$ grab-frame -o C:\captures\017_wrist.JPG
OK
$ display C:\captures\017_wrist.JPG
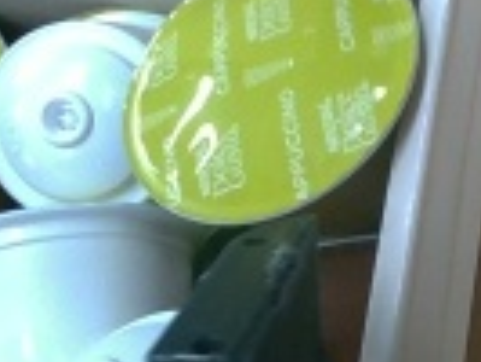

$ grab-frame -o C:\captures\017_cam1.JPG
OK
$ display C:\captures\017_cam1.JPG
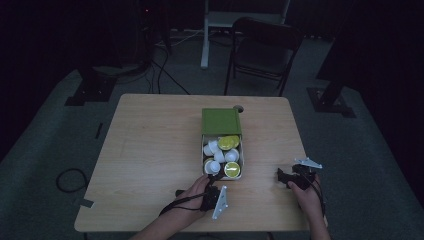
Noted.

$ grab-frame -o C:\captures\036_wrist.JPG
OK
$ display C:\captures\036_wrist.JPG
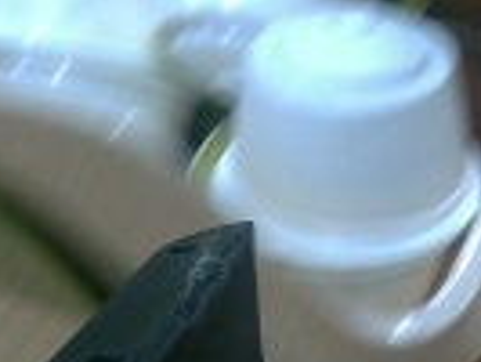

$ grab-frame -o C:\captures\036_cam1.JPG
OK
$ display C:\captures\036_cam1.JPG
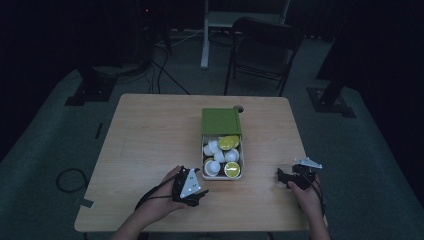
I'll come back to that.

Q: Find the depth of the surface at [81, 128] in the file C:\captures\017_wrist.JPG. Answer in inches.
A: 6 inches.
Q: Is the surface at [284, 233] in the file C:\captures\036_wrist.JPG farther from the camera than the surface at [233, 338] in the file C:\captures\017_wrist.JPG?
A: Yep.
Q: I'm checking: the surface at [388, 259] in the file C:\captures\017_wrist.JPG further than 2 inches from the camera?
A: Yep.
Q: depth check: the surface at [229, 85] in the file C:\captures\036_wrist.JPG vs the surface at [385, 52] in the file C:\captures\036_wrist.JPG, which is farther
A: The surface at [229, 85] in the file C:\captures\036_wrist.JPG.
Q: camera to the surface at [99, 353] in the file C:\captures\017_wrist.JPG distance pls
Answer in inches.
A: 5 inches.
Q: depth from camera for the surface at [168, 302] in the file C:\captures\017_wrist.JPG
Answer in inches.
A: 6 inches.
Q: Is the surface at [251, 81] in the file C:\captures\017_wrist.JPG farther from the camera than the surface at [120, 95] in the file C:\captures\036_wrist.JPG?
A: Nope.
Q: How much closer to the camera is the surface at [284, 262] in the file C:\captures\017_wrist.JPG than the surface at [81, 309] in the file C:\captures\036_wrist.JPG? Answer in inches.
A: 7 inches.
